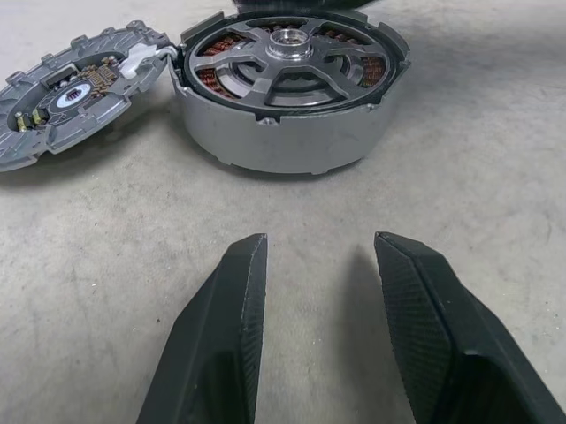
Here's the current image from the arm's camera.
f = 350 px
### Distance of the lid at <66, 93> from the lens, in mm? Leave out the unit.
146

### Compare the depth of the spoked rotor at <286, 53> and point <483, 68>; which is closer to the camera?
spoked rotor at <286, 53>

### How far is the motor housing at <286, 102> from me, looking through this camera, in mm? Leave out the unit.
122

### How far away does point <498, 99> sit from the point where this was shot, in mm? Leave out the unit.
162

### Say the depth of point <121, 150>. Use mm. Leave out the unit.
143

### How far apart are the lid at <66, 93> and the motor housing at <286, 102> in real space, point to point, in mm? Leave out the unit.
97

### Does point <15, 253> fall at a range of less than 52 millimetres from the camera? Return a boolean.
false

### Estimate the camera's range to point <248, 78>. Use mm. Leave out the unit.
130

